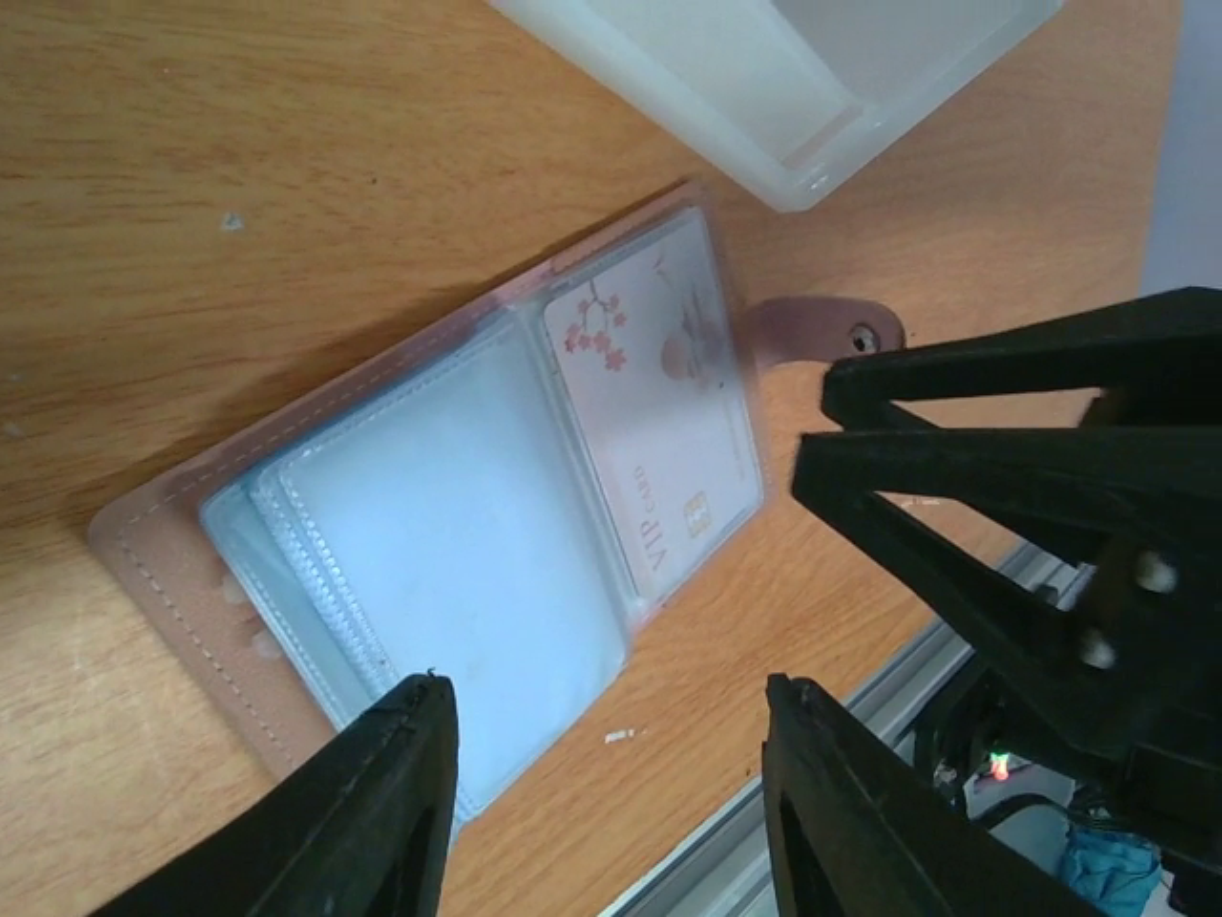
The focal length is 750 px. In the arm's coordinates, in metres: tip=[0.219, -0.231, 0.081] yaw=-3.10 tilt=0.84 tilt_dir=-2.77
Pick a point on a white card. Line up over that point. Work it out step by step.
White card: pixel (638, 333)
Where the gripper would land: (368, 588)
Gap right in the picture ≈ 0.076 m
Gap up in the picture ≈ 0.043 m
Picture right, in the arm's axes = (cos(yaw), sin(yaw)) = (cos(-3.10), sin(-3.10)) = (-0.999, -0.042)
Picture up, in the arm's axes = (-sin(yaw), cos(yaw)) = (0.042, -0.999)
Move = gap right × picture right + gap up × picture up = 0.076 × (-0.999, -0.042) + 0.043 × (0.042, -0.999) = (-0.074, -0.046) m
Target = tip + move = (0.219, -0.231) + (-0.074, -0.046) = (0.145, -0.277) m
Length of the move = √((-0.074)² + (-0.046)²) = 0.087 m
Already lined up (within 0.02 m)? 0.087 ≥ 0.02, so no
